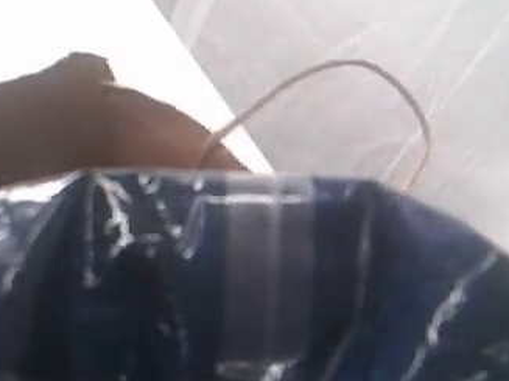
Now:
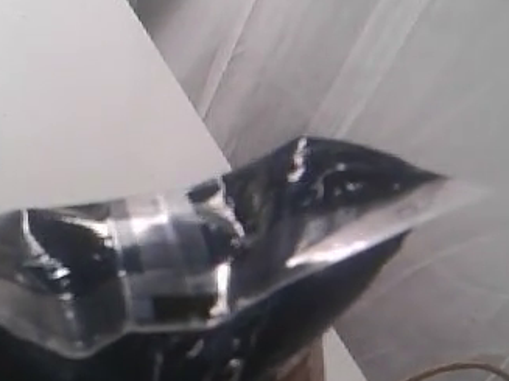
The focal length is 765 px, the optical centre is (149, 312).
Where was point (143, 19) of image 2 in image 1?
out of view
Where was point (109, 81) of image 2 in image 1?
out of view
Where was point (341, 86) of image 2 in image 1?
out of view
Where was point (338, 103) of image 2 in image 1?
out of view
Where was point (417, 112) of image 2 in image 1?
out of view
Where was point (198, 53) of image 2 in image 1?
out of view
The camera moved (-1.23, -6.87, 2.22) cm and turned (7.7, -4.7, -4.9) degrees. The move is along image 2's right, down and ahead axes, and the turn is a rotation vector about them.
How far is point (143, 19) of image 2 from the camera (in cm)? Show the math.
Match in image 1: out of view, so can't triangulate
Depth ≈ 121.2 cm
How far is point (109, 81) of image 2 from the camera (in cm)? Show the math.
Match in image 1: out of view, so can't triangulate
Depth ≈ 91.3 cm
